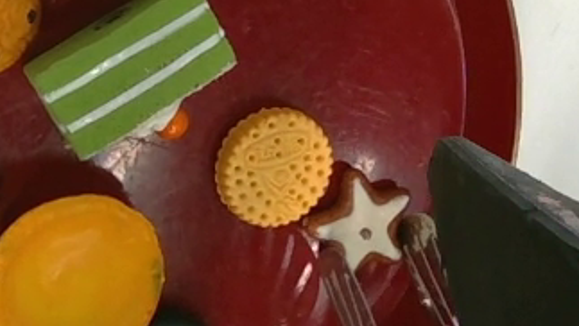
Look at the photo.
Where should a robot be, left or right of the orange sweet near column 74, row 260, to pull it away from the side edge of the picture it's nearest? right
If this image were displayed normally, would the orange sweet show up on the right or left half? left
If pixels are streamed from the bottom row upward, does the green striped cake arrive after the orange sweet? yes
